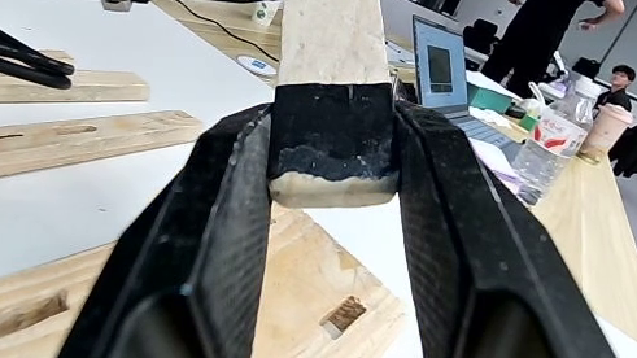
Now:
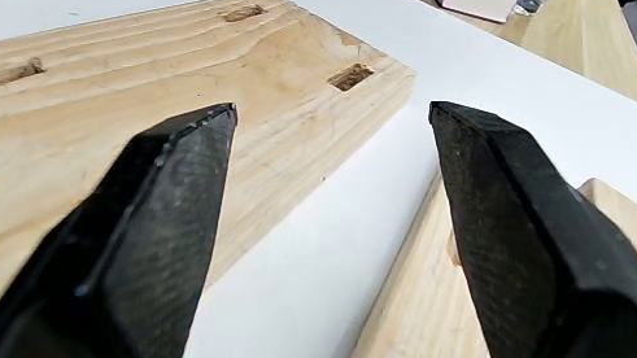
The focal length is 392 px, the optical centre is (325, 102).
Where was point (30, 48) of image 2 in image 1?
[60, 277]
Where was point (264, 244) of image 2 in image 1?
out of view
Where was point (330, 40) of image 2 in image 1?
[328, 262]
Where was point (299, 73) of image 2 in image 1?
[295, 308]
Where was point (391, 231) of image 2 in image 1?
out of view
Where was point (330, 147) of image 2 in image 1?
out of view
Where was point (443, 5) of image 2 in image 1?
hidden
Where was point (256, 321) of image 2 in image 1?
out of view
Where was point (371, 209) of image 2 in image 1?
out of view
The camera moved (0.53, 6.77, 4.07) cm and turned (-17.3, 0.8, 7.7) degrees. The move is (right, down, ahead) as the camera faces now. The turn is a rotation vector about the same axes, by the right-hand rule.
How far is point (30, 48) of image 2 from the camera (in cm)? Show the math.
In image 1: (60, 277)
Lens distortion: small
Corrected for the turn = (60, 277) rotated by (17.3, -0.8, -7.7) degrees = (93, 180)
Shift in y = 180 - 48 = 132 px
Pixels from centre = 180 - 102 = 78 px
Depth = (focal length * move down - pixels from centre * move ahead) / shift = (392 * 6.77 - 78 * 4.07) / 132 = (2653.84 - 317.46) / 132 = 2336.38 / 132 = 17.7 cm
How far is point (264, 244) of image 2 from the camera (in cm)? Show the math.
In image 1: out of view, so can't triangulate
Depth by eye: about 16.0 cm
